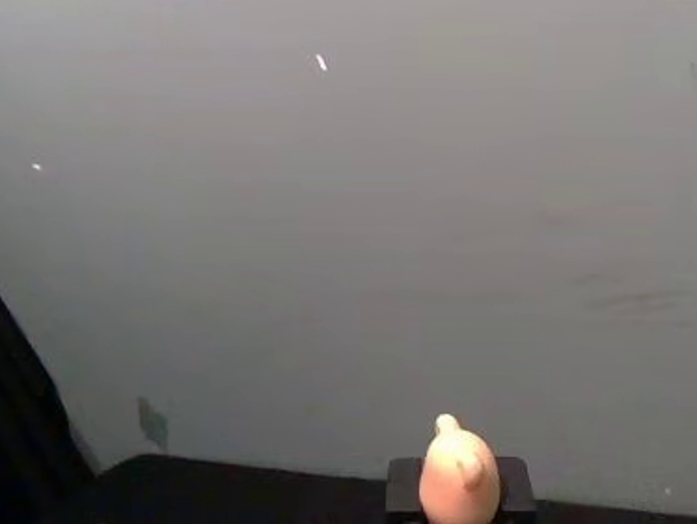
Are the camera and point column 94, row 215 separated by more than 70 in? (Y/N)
N

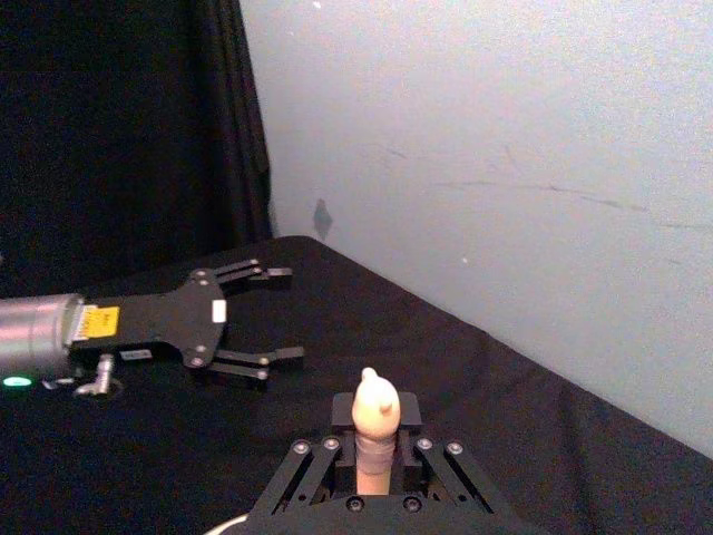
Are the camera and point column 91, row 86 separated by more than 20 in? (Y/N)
Y

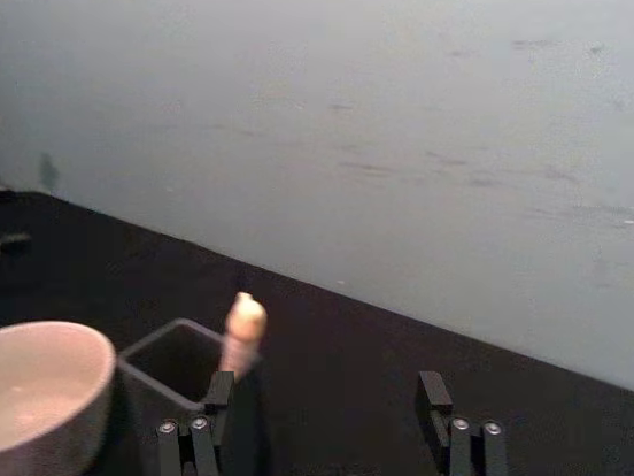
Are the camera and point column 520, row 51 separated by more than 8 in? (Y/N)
Y

